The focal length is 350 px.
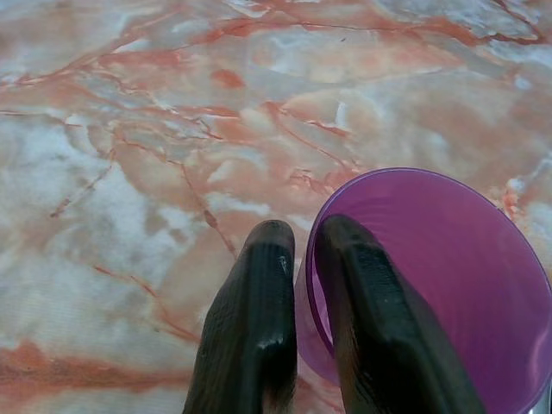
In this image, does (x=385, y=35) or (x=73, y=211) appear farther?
(x=385, y=35)

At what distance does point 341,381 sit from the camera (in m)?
0.075

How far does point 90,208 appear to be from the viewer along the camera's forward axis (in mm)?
188

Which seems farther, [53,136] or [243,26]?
[243,26]

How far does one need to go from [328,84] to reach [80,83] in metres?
0.182

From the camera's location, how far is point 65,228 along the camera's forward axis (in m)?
0.179

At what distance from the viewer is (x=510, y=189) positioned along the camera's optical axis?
0.241 metres

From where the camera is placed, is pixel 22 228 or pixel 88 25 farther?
pixel 88 25

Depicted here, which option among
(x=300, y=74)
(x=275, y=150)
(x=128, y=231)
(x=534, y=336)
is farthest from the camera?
(x=300, y=74)

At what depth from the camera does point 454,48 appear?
341mm

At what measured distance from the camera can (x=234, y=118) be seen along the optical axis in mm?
242

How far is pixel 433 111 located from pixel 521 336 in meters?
0.216

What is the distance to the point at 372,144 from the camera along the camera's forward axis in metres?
0.246

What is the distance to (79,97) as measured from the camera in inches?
9.23

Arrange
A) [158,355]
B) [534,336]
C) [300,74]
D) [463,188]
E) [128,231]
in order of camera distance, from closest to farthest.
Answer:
1. [534,336]
2. [463,188]
3. [158,355]
4. [128,231]
5. [300,74]

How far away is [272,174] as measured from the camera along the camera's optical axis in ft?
0.715

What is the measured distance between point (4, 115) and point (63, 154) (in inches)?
2.06

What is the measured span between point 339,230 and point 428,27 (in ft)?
1.187

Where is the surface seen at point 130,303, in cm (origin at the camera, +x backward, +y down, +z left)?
(-16.3, 4.4, 7.0)

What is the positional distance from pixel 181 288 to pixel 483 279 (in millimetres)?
129

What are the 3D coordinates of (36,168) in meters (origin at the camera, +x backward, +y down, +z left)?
(-0.198, -0.023, 0.139)

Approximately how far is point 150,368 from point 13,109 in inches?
7.40

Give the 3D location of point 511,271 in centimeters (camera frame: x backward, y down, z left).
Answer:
(-11.5, 2.1, -7.7)
